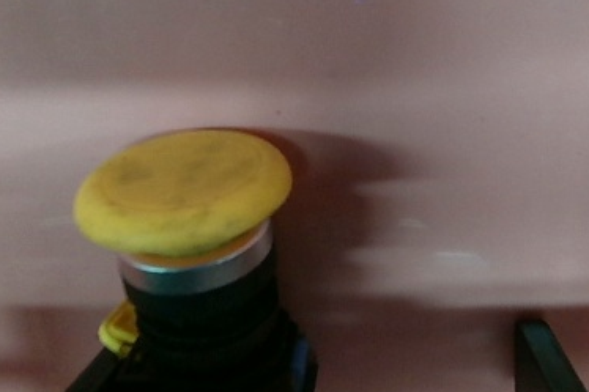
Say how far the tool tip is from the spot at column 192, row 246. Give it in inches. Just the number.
2.8
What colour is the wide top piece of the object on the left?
Yellow
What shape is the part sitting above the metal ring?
It is round and flattened, like a mushroom cap.
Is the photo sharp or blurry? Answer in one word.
Blurry
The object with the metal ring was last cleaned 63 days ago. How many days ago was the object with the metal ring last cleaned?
It was last cleaned 63 days ago.
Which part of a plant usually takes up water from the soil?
The roots
